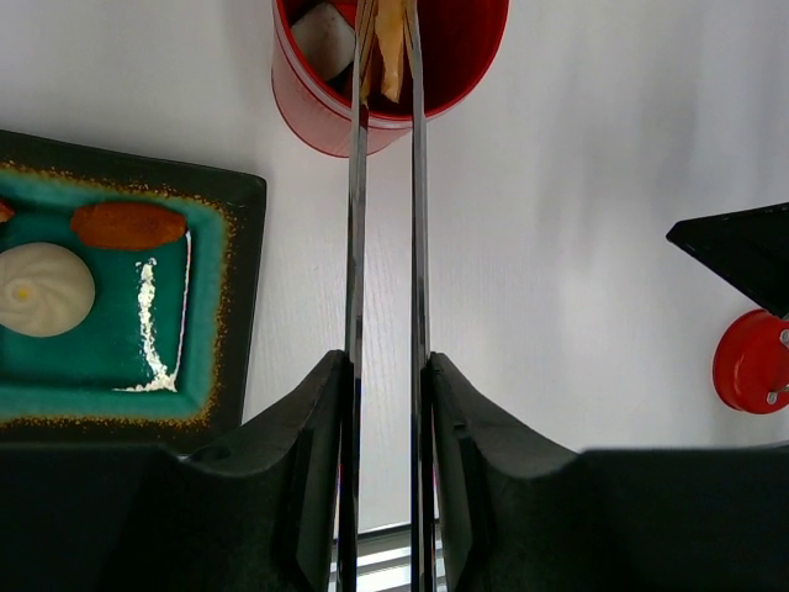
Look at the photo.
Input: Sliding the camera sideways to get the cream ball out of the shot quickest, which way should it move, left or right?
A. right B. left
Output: A. right
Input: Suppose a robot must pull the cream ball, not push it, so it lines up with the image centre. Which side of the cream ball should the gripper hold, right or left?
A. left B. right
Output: B. right
